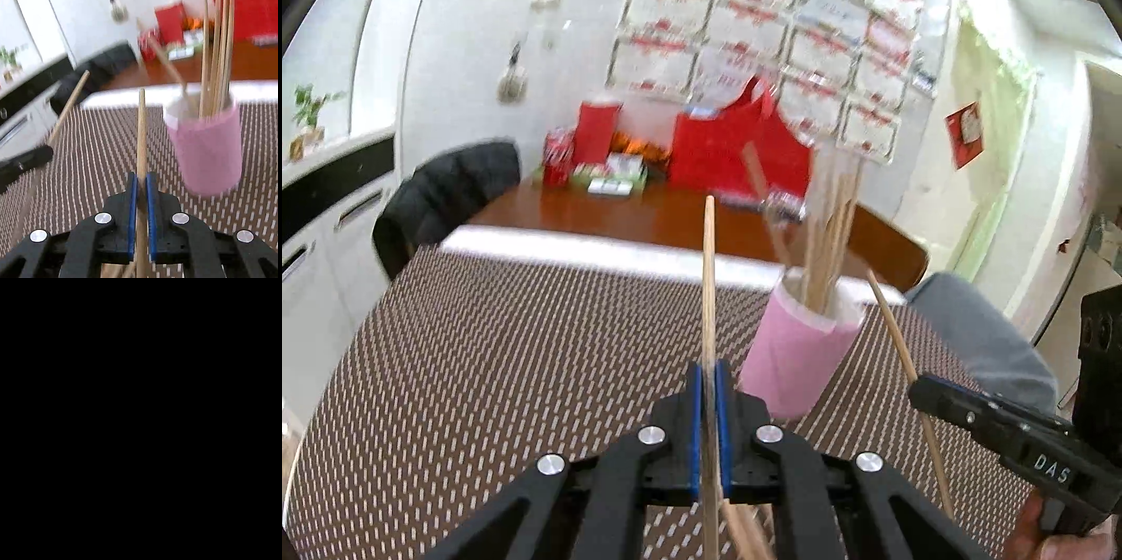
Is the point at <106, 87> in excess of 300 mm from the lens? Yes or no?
Yes
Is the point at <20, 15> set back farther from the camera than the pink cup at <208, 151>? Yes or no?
Yes
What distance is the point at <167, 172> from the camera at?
296 mm
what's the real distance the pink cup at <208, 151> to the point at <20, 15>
1794 mm
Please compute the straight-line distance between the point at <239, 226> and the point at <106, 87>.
636 mm
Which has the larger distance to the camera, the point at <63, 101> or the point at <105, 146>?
The point at <63, 101>
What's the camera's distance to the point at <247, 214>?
197 mm
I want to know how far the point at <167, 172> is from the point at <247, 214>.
131 mm
